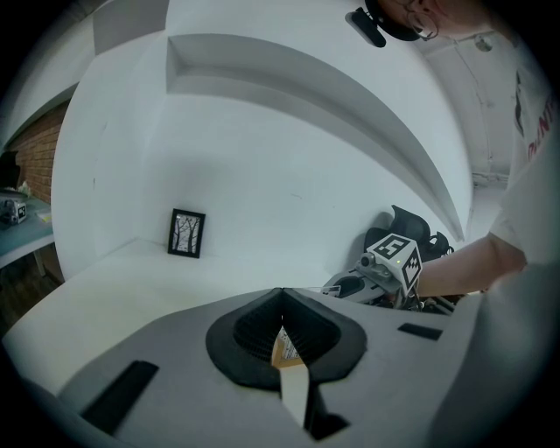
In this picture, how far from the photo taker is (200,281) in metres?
0.369

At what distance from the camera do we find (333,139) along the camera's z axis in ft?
1.505

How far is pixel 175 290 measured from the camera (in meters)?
0.322

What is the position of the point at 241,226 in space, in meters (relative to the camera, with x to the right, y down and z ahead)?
(-0.139, 0.006, 0.449)

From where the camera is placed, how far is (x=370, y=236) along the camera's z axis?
21.17 inches

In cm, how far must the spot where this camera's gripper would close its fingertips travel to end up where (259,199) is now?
37.3

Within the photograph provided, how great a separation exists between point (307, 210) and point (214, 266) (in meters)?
0.393

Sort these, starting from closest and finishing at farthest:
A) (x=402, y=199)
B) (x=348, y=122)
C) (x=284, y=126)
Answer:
(x=284, y=126) < (x=348, y=122) < (x=402, y=199)

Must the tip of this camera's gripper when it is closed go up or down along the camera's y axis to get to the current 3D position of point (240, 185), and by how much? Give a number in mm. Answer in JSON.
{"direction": "up", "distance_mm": 182}

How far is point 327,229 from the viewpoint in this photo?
538mm

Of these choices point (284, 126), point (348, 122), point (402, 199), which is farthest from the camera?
point (402, 199)

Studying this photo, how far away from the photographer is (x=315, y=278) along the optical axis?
0.519 m

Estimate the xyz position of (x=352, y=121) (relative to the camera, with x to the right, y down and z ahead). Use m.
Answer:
(0.313, -0.460, 0.456)

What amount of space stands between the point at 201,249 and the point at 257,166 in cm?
35.1

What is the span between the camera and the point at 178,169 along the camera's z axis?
1.157 feet

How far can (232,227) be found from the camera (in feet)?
1.445

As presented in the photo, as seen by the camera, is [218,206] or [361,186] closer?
[218,206]

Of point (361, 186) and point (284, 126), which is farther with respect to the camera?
point (361, 186)

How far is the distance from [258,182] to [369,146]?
0.551 meters

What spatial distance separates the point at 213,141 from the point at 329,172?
17.20 inches

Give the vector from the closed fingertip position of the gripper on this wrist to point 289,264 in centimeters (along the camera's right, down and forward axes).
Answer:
(2.3, 11.2, 41.6)

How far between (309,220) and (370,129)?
545 millimetres

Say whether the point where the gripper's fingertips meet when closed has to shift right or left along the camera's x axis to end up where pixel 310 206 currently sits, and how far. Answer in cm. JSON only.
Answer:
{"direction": "right", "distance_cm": 10.1}

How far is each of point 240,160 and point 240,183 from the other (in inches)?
3.00

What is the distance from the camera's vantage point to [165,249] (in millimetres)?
362

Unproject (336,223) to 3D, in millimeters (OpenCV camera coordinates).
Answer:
(235, -4, 543)
